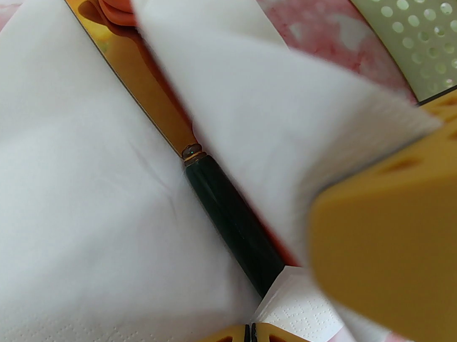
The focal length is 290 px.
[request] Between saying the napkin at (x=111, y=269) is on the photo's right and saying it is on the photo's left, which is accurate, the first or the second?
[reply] The second.
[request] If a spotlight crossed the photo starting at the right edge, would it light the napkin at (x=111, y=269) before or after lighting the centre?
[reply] After.
